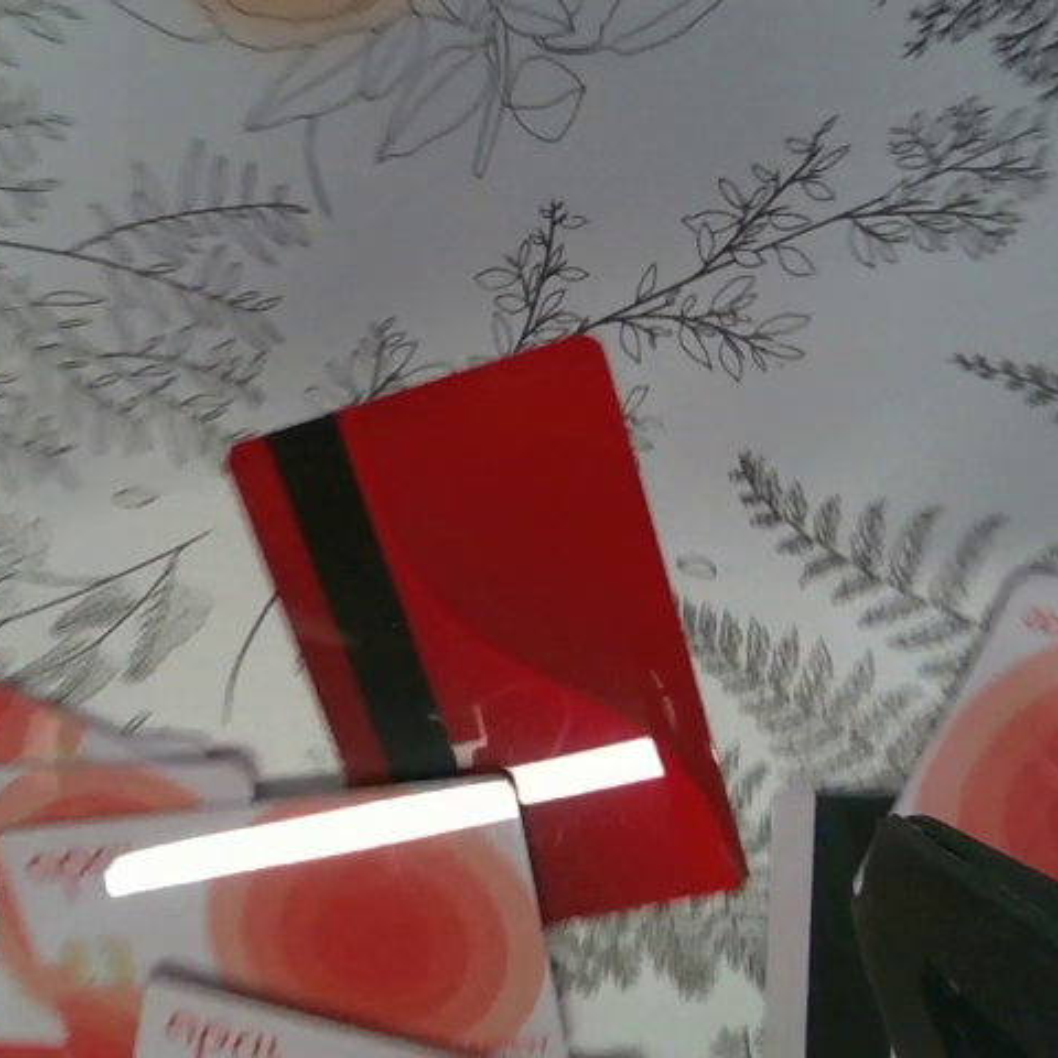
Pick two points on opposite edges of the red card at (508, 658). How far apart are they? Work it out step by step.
Actual size ~ 5.2 cm
Opposite edges: (327, 715), (672, 607)
Size in the image = sqrt((672 - 327)**2 + (715 - 607)**2) = 362 px
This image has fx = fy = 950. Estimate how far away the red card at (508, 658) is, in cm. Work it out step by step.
Depth = focal length * actual size / size in the image = 950 * 5.2 / 362 = 13.6 cm
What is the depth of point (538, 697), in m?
0.136
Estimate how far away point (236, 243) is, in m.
0.124
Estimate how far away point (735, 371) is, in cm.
11.9
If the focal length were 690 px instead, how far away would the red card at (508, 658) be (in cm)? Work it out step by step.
Depth = focal length * actual size / size in the image = 690 * 5.2 / 362 = 9.9 cm
